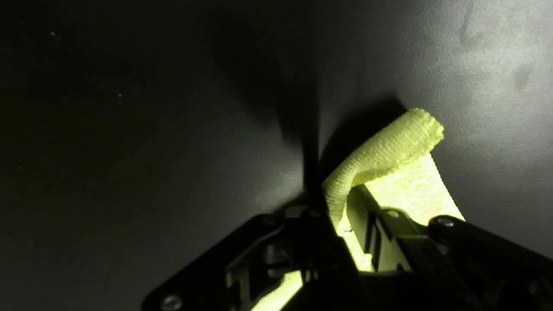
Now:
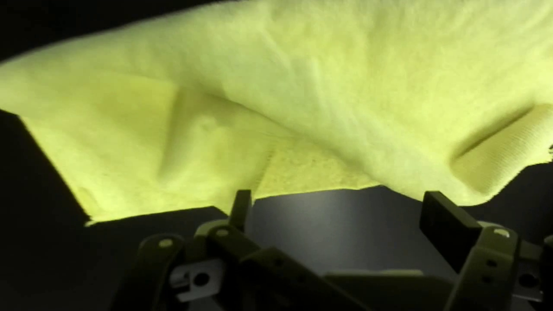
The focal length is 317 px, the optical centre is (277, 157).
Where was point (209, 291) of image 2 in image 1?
on the gripper
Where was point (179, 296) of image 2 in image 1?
on the gripper
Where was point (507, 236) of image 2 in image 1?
on the gripper
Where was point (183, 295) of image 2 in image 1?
on the gripper
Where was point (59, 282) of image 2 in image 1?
out of view
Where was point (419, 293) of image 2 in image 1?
on the gripper
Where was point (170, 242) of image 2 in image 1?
on the gripper
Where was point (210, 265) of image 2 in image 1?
on the gripper
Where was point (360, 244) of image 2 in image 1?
out of view
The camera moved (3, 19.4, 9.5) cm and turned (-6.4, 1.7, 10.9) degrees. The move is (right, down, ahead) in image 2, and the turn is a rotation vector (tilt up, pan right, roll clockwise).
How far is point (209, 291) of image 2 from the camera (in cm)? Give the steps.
Same point in image 1: it moves with the camera, so can't triangulate
Depth by eye ≈ 11.4 cm
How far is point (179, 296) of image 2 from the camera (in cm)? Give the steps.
Same point in image 1: it moves with the camera, so can't triangulate
Depth by eye ≈ 11.0 cm
